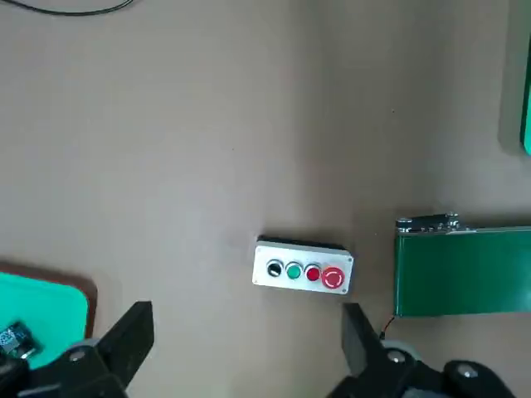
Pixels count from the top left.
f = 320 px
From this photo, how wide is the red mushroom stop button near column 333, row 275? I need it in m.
0.038 meters
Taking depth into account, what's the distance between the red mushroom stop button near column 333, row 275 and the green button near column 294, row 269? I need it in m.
0.066 meters
